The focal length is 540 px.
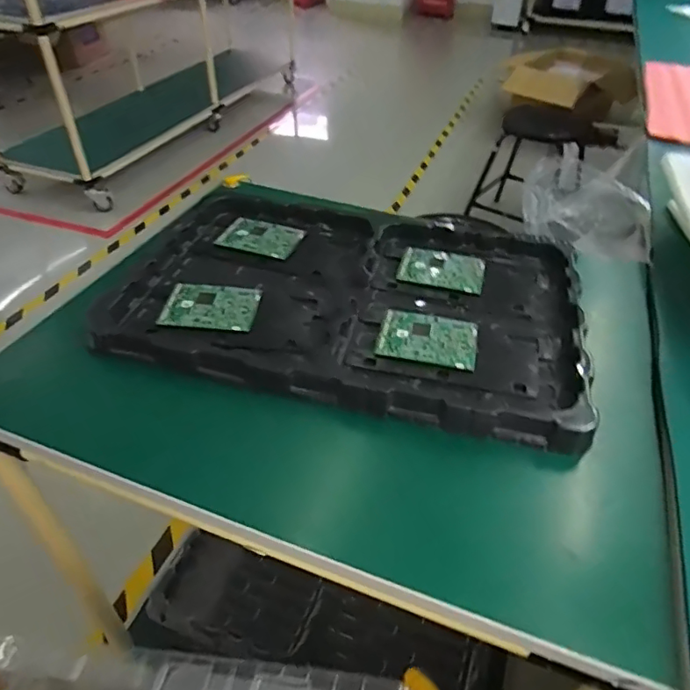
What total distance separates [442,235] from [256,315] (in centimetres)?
26.4

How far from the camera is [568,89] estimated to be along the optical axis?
236.2 centimetres

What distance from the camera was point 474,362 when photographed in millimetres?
509

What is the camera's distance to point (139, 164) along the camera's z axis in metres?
2.421

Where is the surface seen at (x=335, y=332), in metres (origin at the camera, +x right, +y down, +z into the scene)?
(-0.009, -0.012, 0.518)

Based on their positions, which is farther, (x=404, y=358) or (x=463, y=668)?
(x=463, y=668)

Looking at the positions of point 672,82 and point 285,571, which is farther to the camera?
point 672,82

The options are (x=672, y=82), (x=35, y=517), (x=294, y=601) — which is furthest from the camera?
(x=672, y=82)

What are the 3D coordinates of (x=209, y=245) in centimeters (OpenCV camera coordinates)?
(-16.5, -12.1, 65.3)

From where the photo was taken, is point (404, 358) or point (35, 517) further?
point (35, 517)

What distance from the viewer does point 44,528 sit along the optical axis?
26.67 inches

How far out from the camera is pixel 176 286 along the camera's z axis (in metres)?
0.575

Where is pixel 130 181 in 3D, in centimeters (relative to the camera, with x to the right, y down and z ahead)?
(-95.2, -72.6, 238.0)

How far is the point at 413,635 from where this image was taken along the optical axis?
74.4 cm

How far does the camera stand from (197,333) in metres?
0.534

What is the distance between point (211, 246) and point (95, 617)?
1.602 ft

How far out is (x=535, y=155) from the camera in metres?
2.081

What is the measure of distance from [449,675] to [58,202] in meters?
2.199

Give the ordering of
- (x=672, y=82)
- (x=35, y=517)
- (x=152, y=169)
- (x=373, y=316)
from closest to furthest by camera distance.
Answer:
(x=373, y=316) < (x=35, y=517) < (x=672, y=82) < (x=152, y=169)

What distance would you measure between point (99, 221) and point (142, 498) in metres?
2.002

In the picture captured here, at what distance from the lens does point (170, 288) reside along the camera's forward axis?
1.899 feet

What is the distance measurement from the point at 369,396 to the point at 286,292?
0.187 metres

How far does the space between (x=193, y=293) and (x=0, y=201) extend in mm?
2117
